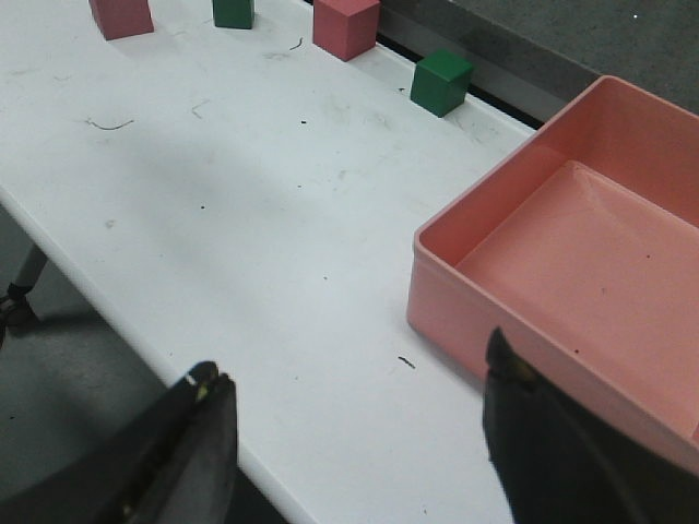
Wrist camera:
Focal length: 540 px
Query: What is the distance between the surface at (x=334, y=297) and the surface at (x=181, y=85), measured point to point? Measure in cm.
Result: 33.6
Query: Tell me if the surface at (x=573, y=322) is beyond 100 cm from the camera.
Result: no
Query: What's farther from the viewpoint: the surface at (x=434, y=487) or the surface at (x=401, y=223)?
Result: surface at (x=401, y=223)
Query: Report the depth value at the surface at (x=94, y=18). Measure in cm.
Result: 68.1
